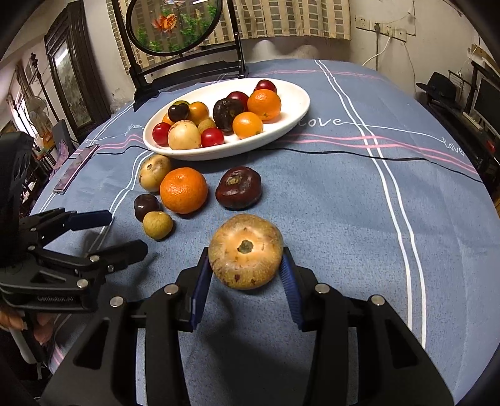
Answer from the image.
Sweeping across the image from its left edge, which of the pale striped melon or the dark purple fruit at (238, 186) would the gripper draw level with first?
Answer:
the pale striped melon
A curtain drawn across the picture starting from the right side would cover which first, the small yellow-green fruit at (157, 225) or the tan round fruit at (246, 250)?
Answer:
the tan round fruit
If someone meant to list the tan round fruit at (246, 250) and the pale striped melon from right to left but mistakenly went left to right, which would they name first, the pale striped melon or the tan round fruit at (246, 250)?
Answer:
the pale striped melon
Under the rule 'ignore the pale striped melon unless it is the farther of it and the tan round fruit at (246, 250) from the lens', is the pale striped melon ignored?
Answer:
no
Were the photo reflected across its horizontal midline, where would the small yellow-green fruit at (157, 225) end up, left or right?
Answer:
left
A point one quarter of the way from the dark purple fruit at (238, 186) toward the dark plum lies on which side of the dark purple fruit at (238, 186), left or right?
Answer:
left
